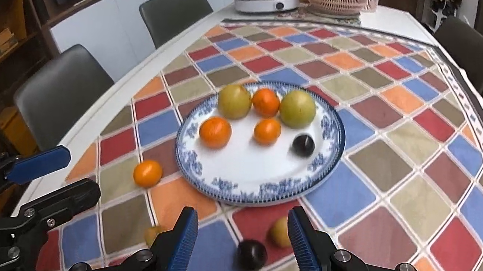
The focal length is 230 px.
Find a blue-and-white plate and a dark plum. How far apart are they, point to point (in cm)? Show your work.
Blue-and-white plate: pixel (269, 184), depth ~ 23.8 cm
Dark plum: pixel (251, 255), depth ~ 17.7 cm
Difference across the image ~ 5.5 cm
Depth difference = 23.8 - 17.7 = 6.1 cm
Straight-line distance = sqrt(difference across the image**2 + depth difference**2) = sqrt(5.5**2 + 6.1**2) = 8.2 cm
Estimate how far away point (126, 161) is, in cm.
30.5
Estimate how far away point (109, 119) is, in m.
0.389
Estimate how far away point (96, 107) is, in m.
0.436
